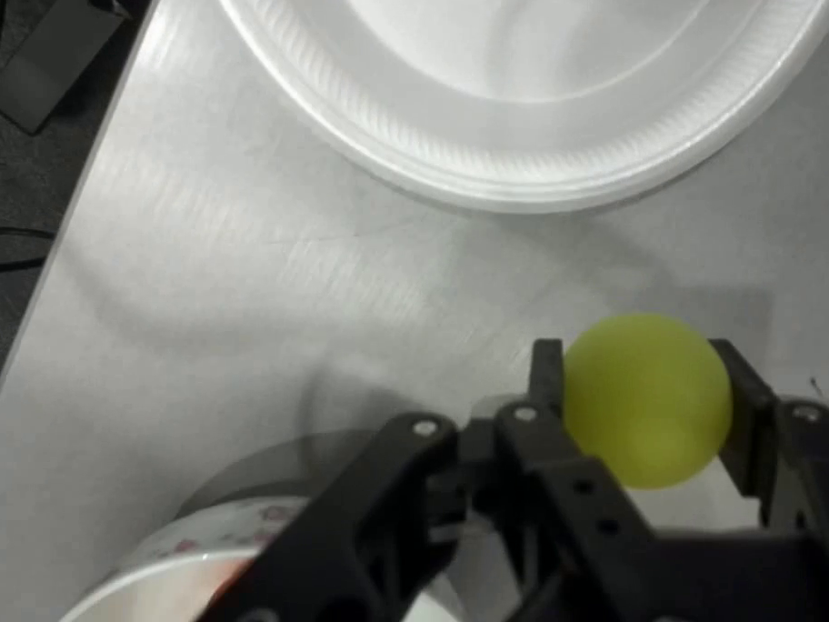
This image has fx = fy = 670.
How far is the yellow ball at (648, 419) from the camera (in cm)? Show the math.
Actual size ~ 4.2 cm
Edge pixels: (648, 314), (648, 489)
Size in the image = 489 - 314 = 175 px
Distance = focal length * actual size / size in the image = 670 * 4.2 / 175 = 16.1 cm
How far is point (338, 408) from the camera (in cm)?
29.9
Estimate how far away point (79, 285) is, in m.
0.259
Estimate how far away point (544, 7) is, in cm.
24.1
